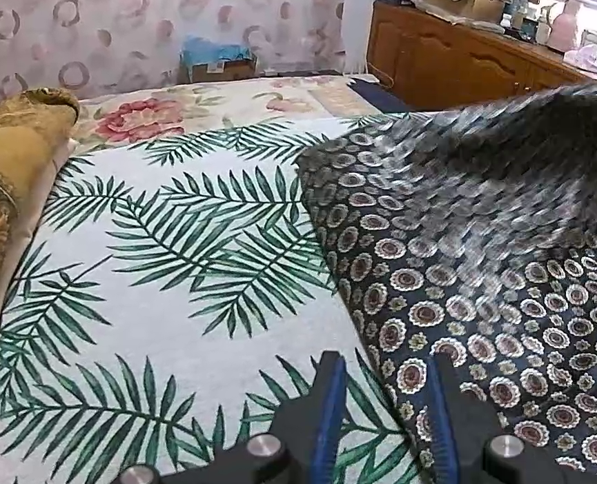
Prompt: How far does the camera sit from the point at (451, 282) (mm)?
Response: 223 mm.

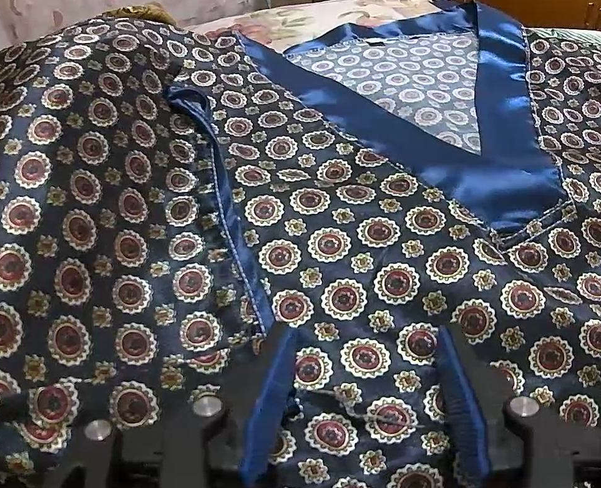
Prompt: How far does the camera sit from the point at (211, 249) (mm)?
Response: 148 mm.

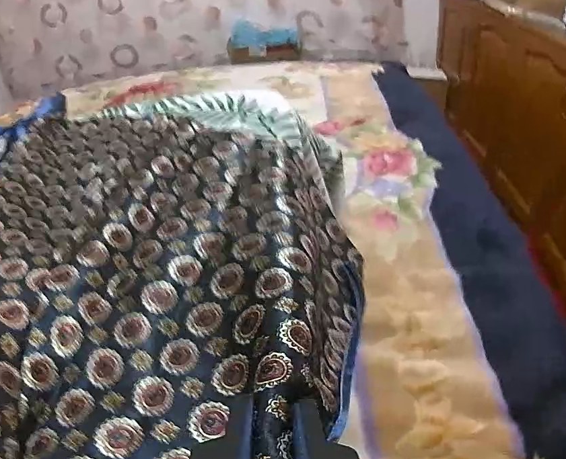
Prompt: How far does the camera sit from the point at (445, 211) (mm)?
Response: 659 mm.

